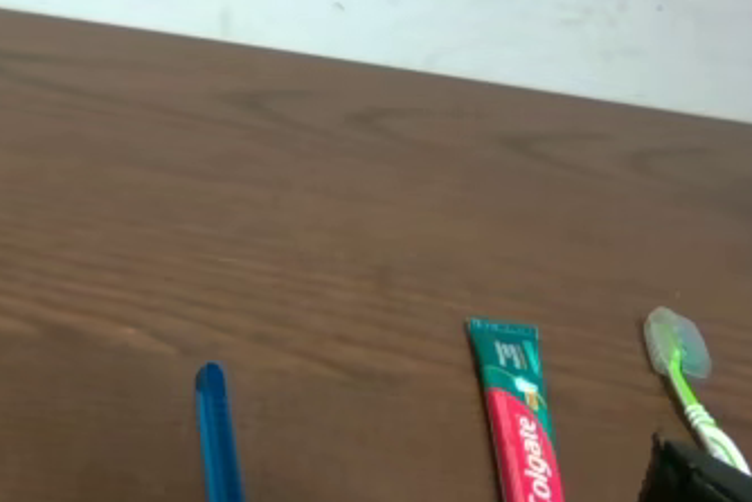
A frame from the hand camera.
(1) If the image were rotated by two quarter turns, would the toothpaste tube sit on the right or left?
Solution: left
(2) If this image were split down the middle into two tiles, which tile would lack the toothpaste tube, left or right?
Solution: left
